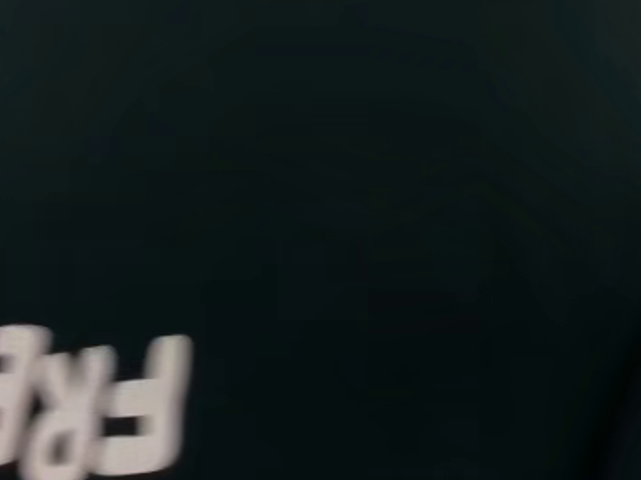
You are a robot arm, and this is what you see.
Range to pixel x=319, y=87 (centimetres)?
From the viewpoint of this photo, pixel x=319, y=87 is 39.0 centimetres away.
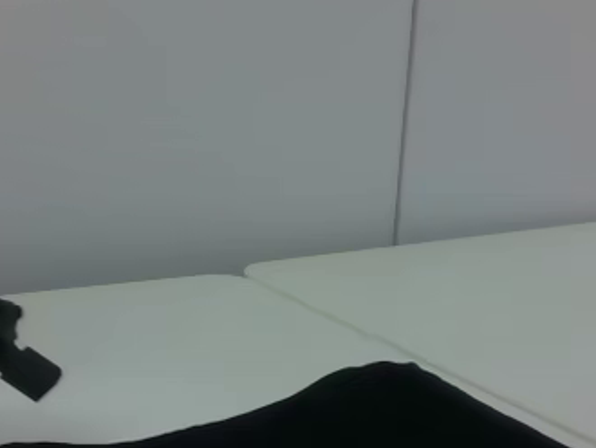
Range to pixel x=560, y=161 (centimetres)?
From the viewpoint of this photo, pixel x=560, y=161 is 101.2 centimetres away.
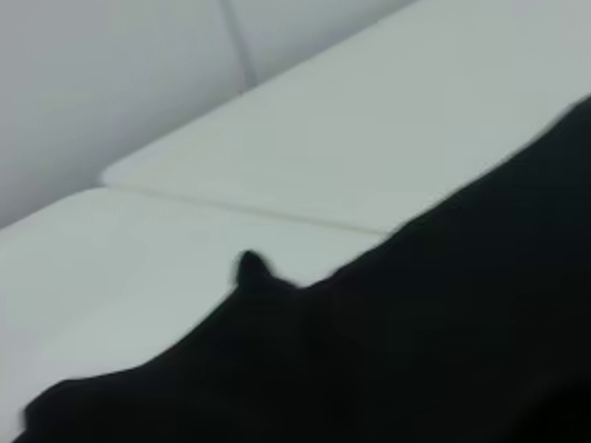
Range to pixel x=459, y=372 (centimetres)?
From the viewpoint of this photo, pixel x=459, y=372 is 50.6 centimetres away.
